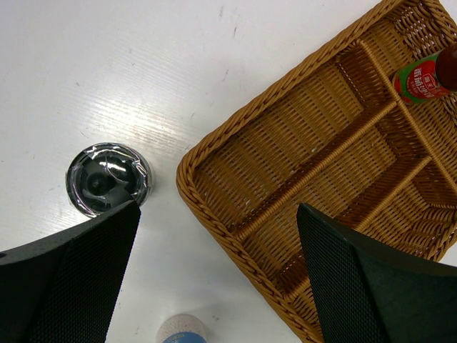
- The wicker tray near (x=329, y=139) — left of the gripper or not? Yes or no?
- No.
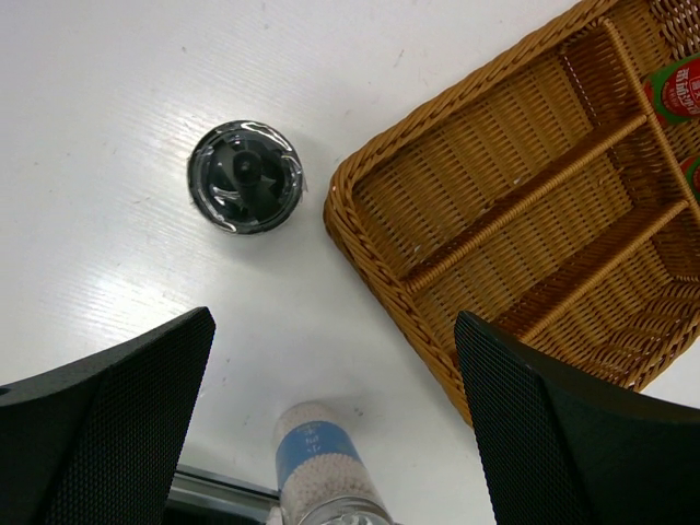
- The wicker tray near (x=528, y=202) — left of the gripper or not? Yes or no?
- No.
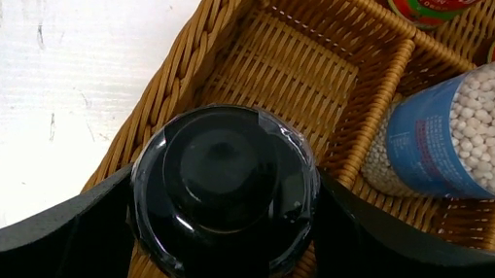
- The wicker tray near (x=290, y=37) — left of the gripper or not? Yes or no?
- No.
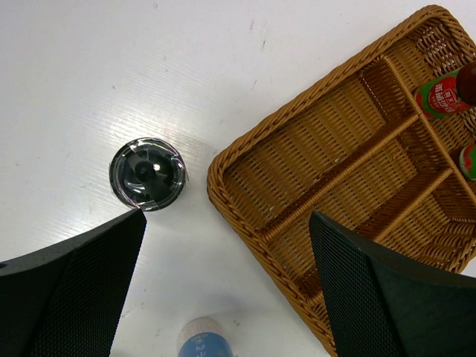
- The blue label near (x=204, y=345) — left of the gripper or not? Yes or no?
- Yes.
